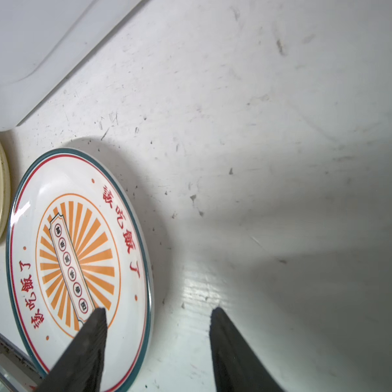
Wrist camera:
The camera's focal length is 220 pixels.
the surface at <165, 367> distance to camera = 14.0 centimeters
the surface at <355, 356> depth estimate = 10.1 centimeters
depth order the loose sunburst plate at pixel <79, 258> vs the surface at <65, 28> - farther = the loose sunburst plate at pixel <79, 258>
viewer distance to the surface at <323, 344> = 10.5 centimeters
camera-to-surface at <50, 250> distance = 18.3 centimeters
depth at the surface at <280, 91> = 11.0 centimeters
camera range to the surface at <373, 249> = 9.9 centimeters
